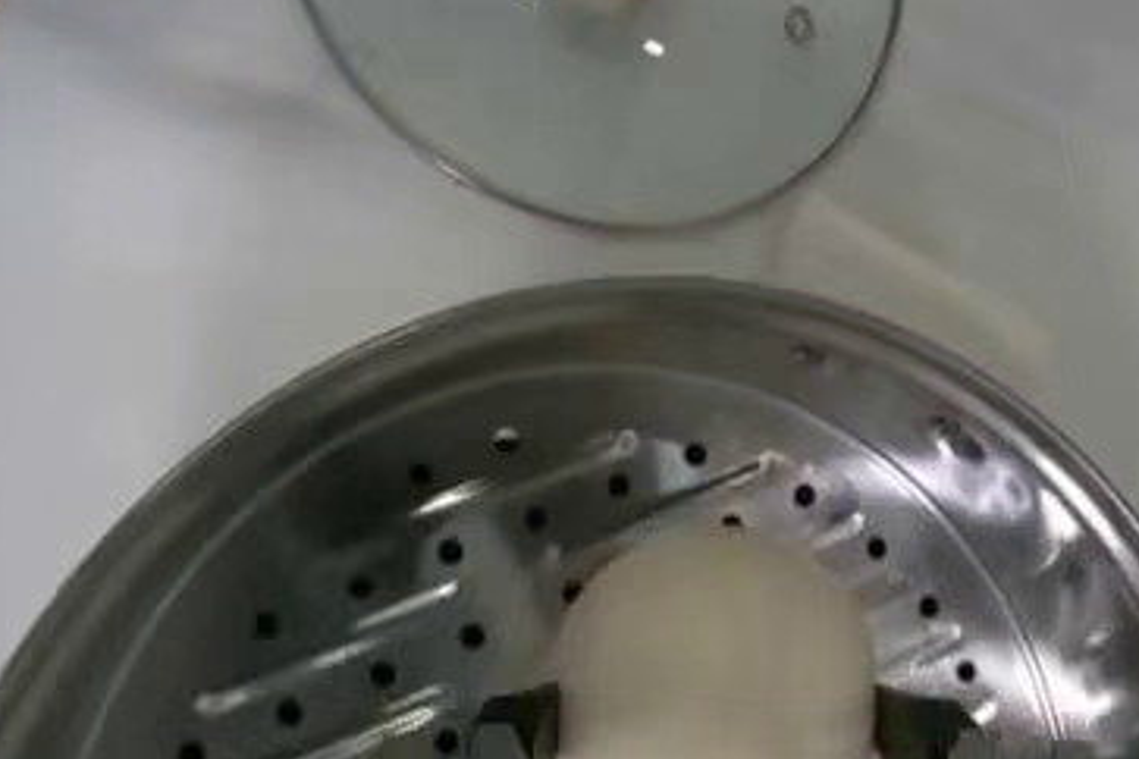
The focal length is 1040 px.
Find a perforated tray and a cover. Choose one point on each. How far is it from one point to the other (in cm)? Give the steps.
Perforated tray: pixel (315, 735), depth: about 26.5 cm
Cover: pixel (588, 29), depth: about 46.2 cm
Offset across the image: about 27.0 cm
Depth offset = 46.2 - 26.5 = 19.7 cm
Straight-line distance = sqrt(offset across the image^2 + depth offset^2) = sqrt(27.0^2 + 19.7^2) = 33.4 cm
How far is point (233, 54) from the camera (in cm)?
42.2
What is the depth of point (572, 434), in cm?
29.3
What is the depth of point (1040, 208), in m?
0.52
